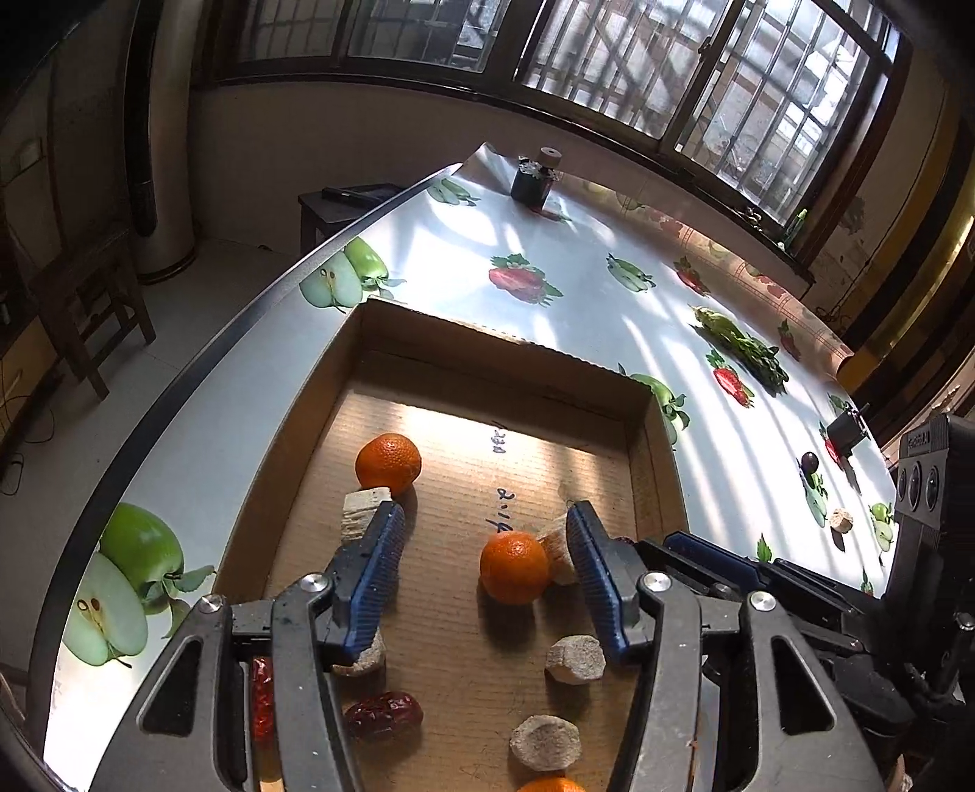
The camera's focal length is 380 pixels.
### Any idea how wide the orange at (387, 460) is? Round it. Write numbers in words.
three centimetres

### Ranking the shallow cardboard box and the orange at (387, 460) by distance from the camera, which comes out farther?
the shallow cardboard box

### Camera-to-small dark bottle range? Round it. Write numbers in words.
forty-six centimetres

